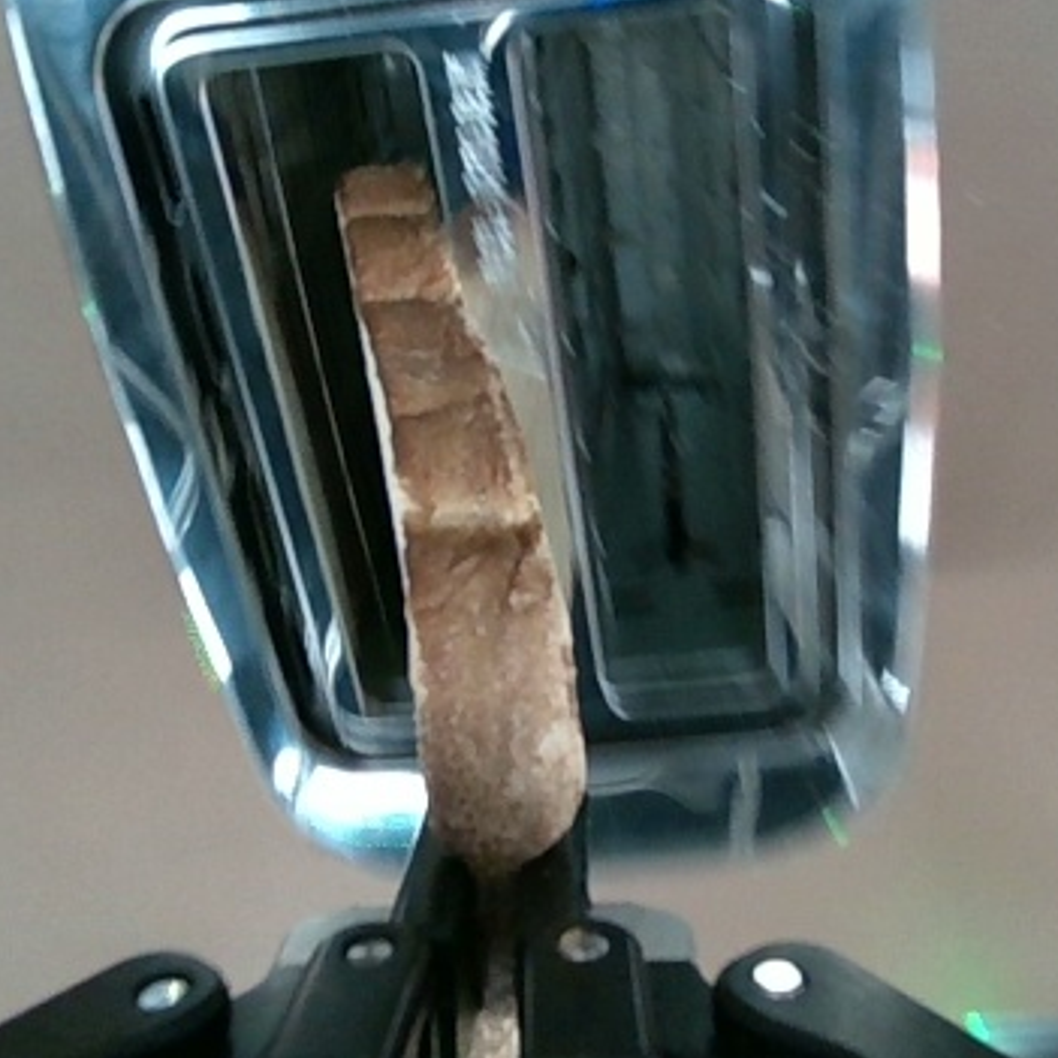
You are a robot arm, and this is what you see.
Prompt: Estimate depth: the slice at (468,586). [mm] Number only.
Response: 145

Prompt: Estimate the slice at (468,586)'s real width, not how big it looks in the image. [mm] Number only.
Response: 18

